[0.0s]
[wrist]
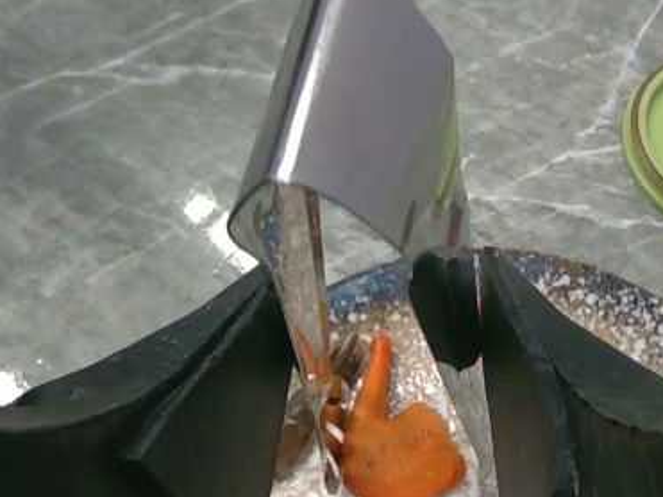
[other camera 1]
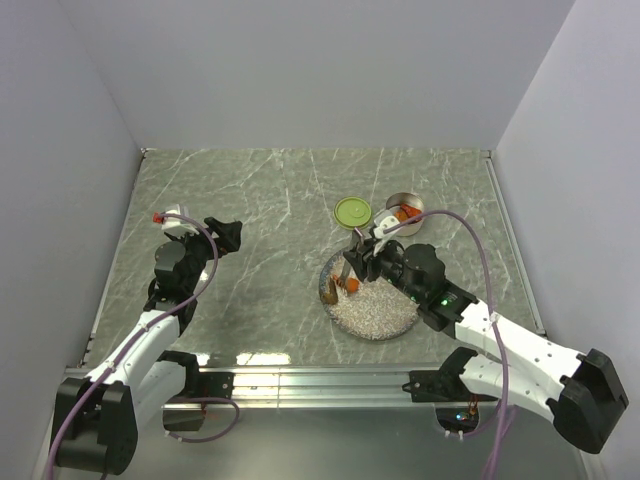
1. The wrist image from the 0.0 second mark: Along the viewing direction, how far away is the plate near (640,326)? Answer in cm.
31.2
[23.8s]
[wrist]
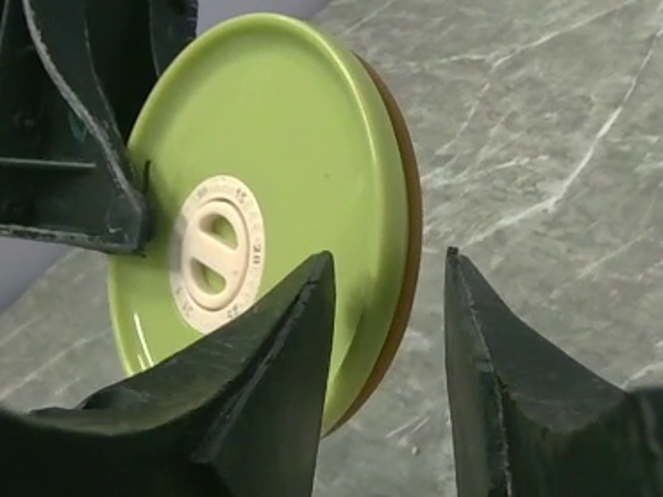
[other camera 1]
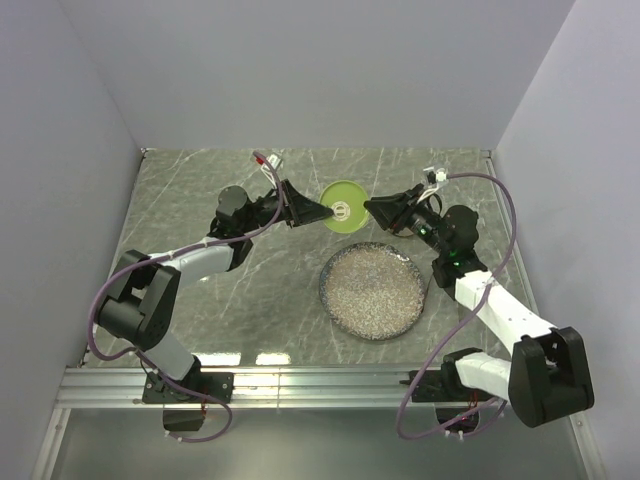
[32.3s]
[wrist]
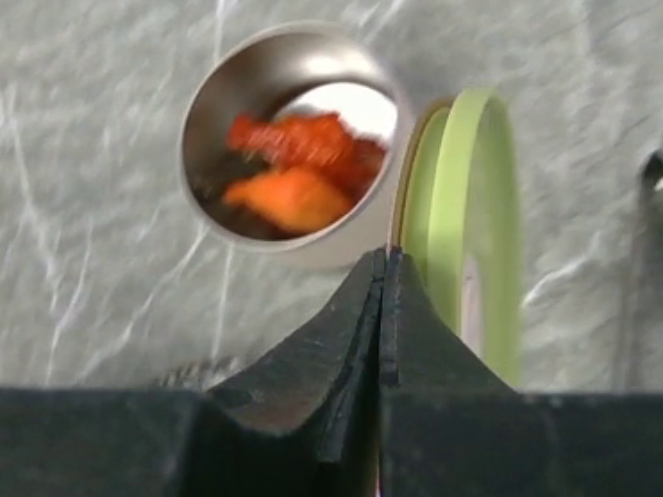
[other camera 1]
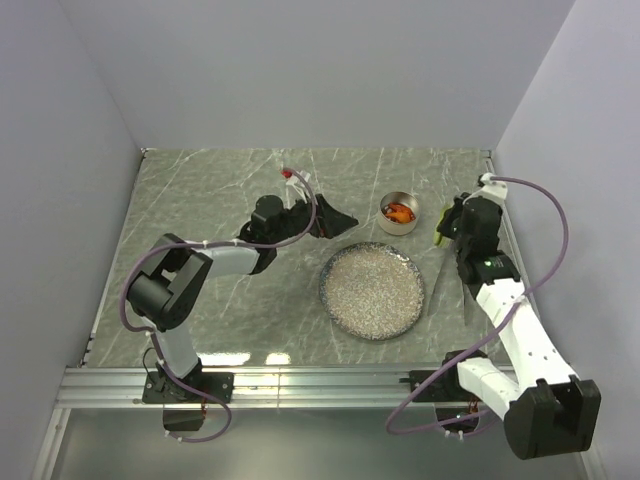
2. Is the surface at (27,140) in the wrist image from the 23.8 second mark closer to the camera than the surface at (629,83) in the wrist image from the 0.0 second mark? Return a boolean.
true
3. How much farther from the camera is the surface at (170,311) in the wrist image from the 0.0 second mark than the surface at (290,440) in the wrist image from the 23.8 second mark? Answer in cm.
25.0
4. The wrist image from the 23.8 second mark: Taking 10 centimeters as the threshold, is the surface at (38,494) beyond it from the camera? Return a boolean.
false
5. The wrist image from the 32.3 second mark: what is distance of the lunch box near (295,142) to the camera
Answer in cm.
33.1
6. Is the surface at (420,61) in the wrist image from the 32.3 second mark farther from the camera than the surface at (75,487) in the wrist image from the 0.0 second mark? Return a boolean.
true
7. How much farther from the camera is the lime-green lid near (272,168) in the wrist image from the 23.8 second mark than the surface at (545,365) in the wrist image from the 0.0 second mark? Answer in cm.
9.4
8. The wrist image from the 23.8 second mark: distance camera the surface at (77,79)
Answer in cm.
22.7
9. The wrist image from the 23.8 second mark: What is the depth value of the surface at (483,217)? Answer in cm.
50.5
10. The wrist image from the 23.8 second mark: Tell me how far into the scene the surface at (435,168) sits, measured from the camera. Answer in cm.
56.5
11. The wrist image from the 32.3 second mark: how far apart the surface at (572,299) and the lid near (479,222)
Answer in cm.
17.0
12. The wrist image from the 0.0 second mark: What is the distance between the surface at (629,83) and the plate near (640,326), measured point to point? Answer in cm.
15.1
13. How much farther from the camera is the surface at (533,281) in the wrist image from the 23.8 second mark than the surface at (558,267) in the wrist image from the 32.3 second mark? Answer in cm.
11.1
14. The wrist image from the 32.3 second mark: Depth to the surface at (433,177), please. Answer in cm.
15.4
